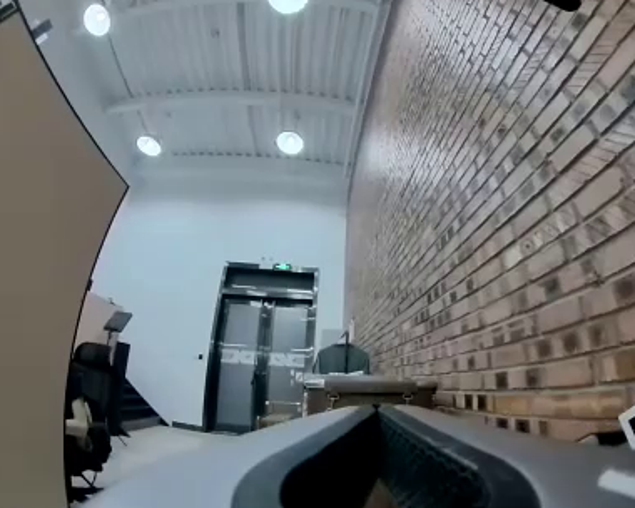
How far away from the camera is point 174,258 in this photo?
478.2cm

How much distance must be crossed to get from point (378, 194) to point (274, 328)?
3.087m

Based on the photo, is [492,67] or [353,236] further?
[353,236]

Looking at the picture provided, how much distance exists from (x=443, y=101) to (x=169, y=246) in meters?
5.245

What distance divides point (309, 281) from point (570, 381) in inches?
179.00

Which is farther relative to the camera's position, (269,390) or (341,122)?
(341,122)

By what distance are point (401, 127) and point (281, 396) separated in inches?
162.61

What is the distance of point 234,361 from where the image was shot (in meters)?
4.100

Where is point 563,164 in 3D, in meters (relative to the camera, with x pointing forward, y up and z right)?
(0.366, 0.212, 0.499)

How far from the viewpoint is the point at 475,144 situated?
2.412 ft

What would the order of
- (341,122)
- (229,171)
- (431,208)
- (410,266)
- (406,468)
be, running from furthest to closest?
1. (229,171)
2. (341,122)
3. (410,266)
4. (431,208)
5. (406,468)

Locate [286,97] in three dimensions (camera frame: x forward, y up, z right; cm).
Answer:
(442.6, 287.5, -64.8)

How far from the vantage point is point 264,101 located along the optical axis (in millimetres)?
4365

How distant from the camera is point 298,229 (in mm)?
5198

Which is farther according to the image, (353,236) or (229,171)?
(229,171)

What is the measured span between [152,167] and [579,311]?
736.9 centimetres

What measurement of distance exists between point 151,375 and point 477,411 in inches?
195.60

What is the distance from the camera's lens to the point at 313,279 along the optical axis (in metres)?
4.791

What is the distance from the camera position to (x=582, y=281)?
304 mm

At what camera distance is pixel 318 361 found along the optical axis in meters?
2.085

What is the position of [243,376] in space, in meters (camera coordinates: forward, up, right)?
(3.994, -2.035, -1.326)

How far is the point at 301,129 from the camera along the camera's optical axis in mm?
5142

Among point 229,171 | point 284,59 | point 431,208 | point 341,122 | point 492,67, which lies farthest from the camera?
point 229,171
